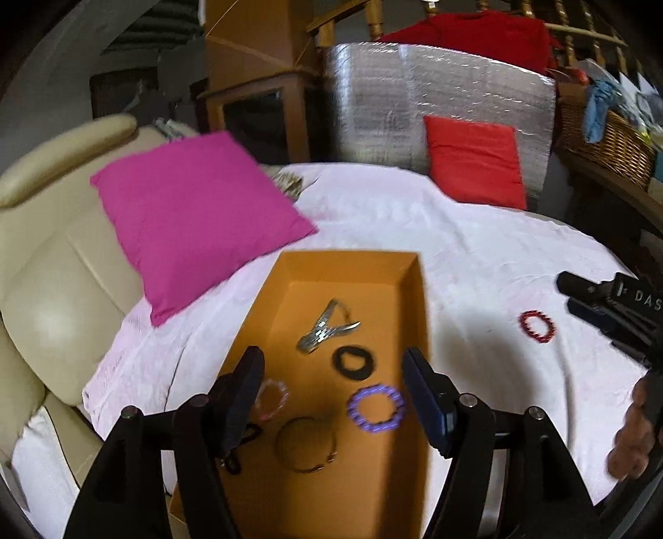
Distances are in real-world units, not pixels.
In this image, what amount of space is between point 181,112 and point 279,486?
5.02 m

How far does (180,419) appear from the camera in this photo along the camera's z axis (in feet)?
0.20

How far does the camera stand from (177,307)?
0.38 meters

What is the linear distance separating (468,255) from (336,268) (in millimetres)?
265

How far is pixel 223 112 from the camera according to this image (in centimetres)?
79.0

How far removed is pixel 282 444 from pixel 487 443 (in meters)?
0.22

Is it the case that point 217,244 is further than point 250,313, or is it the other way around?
point 217,244

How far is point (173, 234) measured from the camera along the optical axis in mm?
366

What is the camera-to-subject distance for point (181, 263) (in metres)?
0.37

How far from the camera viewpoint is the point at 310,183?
653mm

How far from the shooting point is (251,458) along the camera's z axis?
0.660ft

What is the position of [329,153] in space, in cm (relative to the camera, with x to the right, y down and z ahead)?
(-0.4, -59.0, 103.9)

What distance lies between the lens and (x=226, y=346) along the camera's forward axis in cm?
32.3

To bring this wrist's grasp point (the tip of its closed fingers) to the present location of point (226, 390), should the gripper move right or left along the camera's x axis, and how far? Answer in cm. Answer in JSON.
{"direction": "left", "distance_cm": 3.7}

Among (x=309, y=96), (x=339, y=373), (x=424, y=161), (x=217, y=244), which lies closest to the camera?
(x=339, y=373)

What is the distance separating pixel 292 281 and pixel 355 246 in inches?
6.20

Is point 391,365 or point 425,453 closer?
point 425,453

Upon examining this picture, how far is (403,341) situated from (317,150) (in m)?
0.90

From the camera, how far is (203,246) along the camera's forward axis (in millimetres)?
393

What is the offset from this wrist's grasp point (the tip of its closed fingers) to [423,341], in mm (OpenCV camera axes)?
(95, 23, 112)

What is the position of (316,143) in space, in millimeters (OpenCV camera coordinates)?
(-56, -571, 919)

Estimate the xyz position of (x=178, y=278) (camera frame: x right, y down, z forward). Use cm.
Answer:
(-25.2, -0.9, 36.7)

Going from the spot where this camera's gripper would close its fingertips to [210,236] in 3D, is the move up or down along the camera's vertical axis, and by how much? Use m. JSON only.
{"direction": "up", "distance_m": 0.118}

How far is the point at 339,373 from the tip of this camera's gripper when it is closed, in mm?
154

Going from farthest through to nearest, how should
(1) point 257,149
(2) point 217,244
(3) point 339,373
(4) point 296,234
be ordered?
(1) point 257,149, (4) point 296,234, (2) point 217,244, (3) point 339,373

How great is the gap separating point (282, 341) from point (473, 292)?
0.29 meters

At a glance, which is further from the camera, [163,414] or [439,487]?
[439,487]
